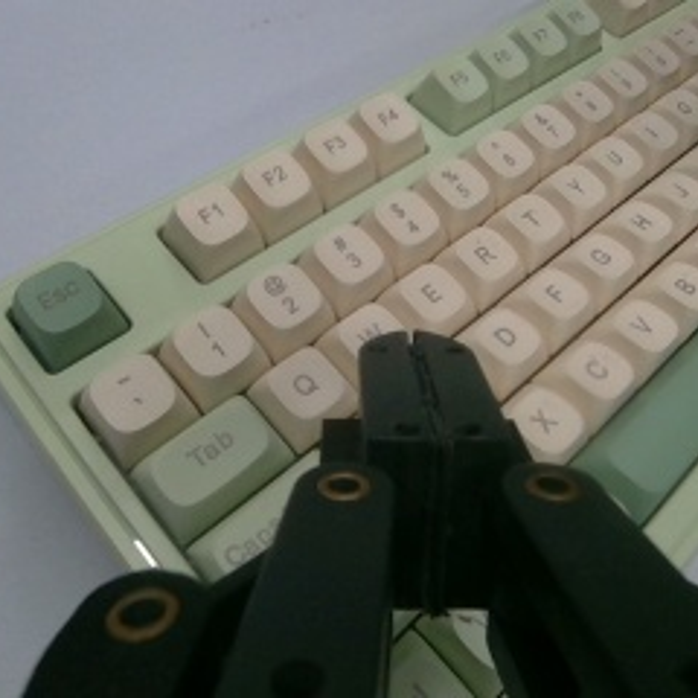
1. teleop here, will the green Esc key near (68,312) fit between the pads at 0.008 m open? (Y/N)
N
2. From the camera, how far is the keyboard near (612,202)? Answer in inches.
6.8 in
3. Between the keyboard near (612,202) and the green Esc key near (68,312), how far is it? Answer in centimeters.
14.2 cm
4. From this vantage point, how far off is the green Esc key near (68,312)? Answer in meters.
0.129 m
